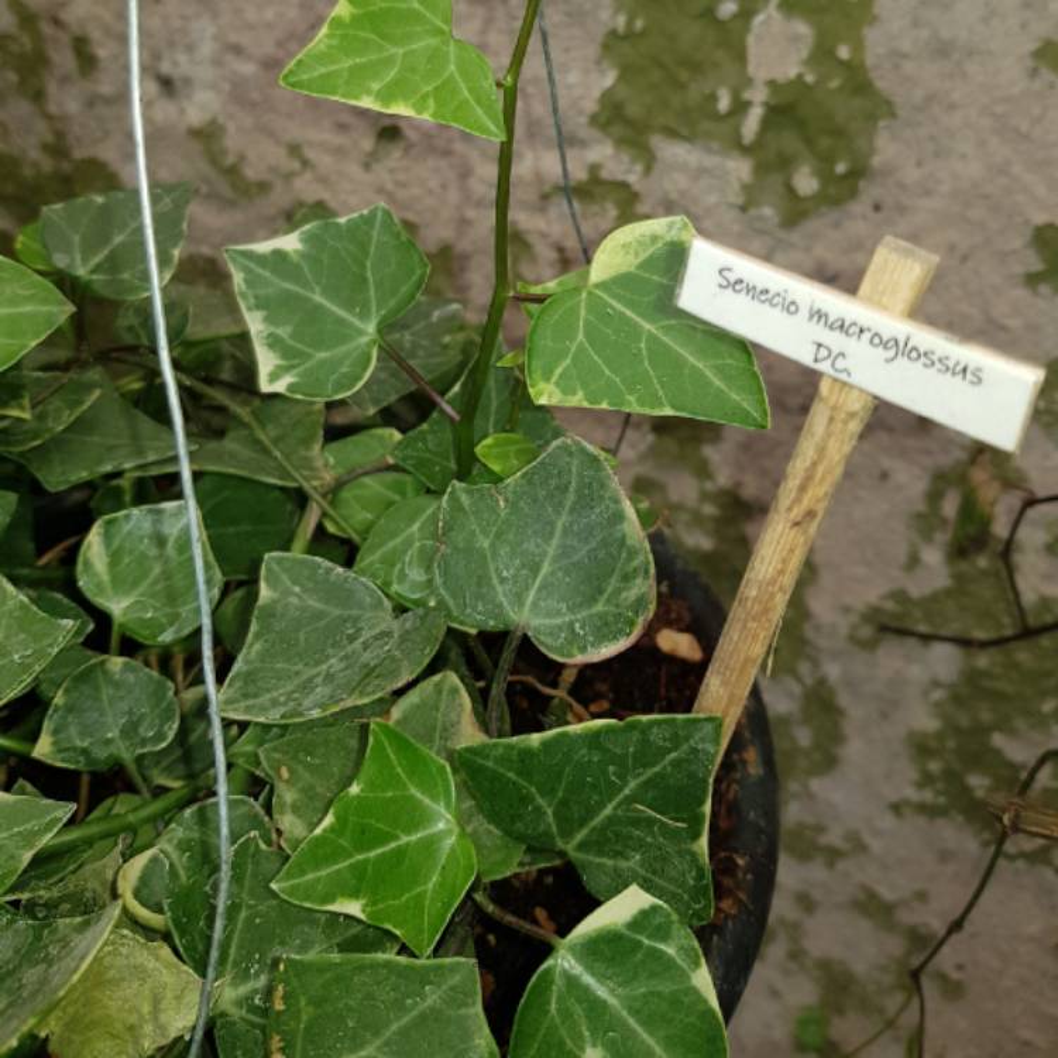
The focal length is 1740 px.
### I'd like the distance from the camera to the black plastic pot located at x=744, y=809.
Maybe 54.8 cm.

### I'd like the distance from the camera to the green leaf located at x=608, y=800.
Maybe 45.9 cm.

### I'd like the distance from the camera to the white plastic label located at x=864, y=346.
Maybe 40.4 cm.

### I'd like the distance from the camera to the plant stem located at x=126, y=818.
Maybe 49.2 cm.

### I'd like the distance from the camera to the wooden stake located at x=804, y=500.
Maybe 44.6 cm.

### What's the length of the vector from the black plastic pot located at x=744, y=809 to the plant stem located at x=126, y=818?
approx 19.0 cm

